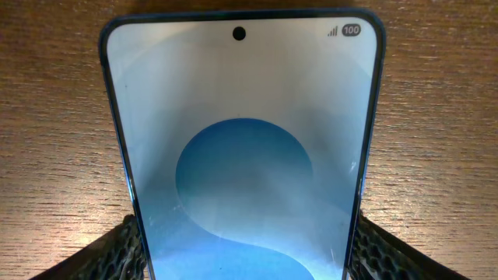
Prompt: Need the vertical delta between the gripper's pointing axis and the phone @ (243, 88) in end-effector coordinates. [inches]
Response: up: 2.2 inches

